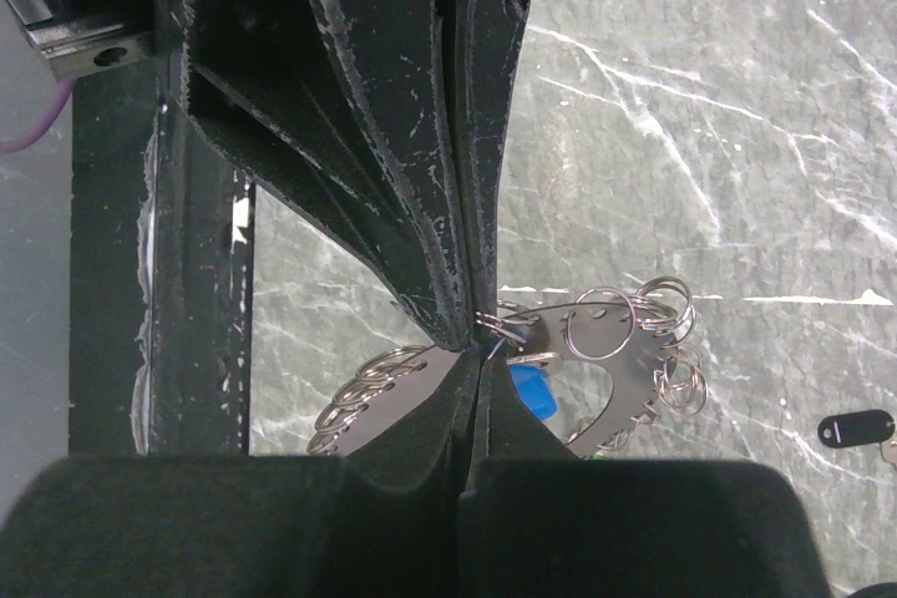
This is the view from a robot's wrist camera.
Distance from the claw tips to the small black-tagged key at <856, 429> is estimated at 33 centimeters.
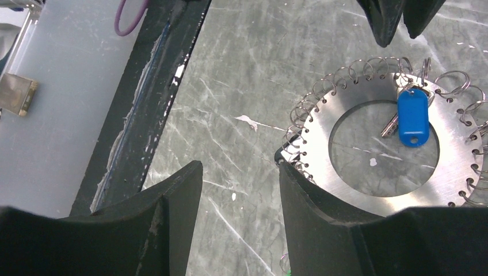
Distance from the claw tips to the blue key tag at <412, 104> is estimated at 16 centimeters.
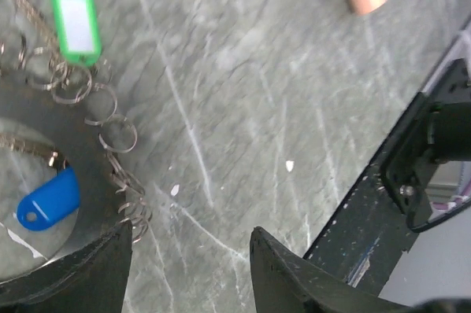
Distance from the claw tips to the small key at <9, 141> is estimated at 11 centimeters.
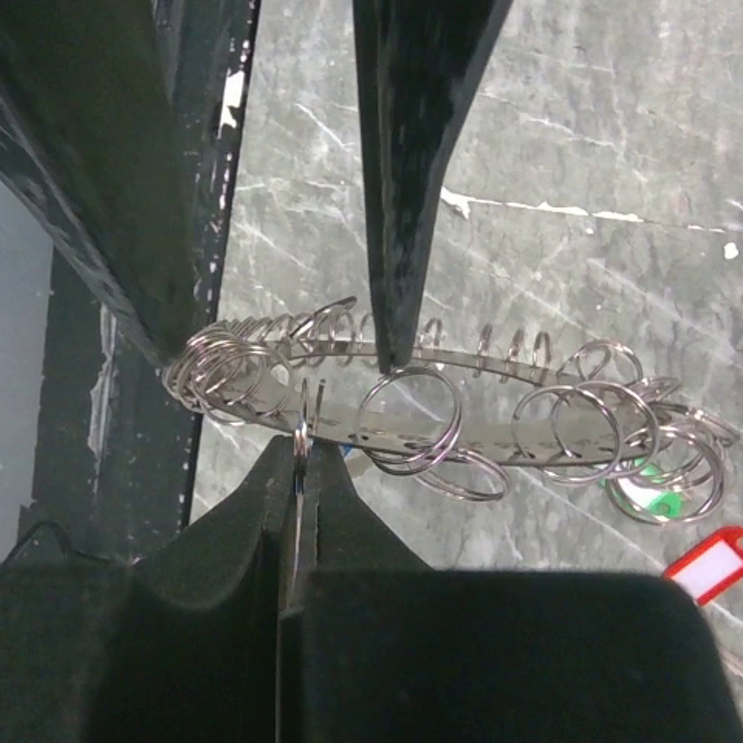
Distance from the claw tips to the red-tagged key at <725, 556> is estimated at 26 centimeters.
